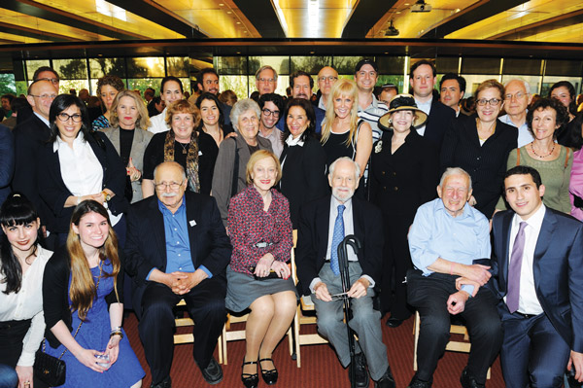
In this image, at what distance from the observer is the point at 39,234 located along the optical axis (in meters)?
2.69

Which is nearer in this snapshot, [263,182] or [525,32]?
[263,182]

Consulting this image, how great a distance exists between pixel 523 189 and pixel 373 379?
170 cm

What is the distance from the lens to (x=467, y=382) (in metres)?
2.78

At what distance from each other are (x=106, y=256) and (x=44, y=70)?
9.00 feet

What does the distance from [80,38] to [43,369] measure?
11.3 m

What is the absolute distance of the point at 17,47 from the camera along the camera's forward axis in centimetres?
1121

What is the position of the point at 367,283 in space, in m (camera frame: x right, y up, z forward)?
(0.59, -0.69, 2.92)

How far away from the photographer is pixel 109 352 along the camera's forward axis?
8.11 ft

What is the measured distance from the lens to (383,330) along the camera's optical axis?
11.9 ft

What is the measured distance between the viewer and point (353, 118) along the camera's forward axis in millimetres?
3609

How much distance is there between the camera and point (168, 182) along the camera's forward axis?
2887mm

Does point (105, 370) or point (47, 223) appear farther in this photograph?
point (47, 223)

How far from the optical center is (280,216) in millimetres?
3182

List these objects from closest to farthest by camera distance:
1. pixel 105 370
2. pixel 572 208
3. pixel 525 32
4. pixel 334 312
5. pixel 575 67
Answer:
1. pixel 105 370
2. pixel 334 312
3. pixel 572 208
4. pixel 525 32
5. pixel 575 67

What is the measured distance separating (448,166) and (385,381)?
79.0 inches

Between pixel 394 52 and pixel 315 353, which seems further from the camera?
pixel 394 52

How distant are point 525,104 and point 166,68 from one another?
1060 cm

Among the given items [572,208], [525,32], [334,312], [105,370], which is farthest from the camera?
[525,32]

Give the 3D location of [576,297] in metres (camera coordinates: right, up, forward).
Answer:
(1.83, -0.66, 2.44)

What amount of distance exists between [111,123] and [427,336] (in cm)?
346

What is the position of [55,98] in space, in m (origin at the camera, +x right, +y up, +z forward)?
(-1.86, 0.75, 2.99)

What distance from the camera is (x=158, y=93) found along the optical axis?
13641mm
